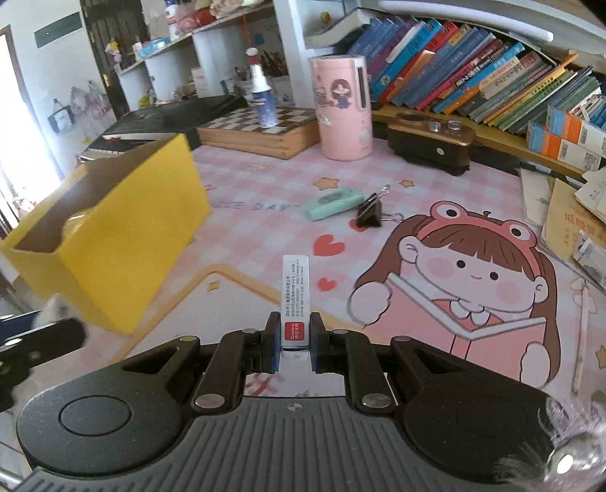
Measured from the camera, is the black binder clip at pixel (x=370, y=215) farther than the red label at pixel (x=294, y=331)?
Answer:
yes
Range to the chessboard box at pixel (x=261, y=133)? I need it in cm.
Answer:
approx. 44.9 centimeters
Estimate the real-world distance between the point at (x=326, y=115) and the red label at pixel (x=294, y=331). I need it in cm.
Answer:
approx. 35.0 centimeters
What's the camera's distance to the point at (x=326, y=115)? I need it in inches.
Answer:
approx. 14.9 inches
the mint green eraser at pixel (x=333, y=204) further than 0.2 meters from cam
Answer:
yes
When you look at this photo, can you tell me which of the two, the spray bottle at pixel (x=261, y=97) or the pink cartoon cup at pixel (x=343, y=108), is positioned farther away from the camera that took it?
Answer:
the spray bottle
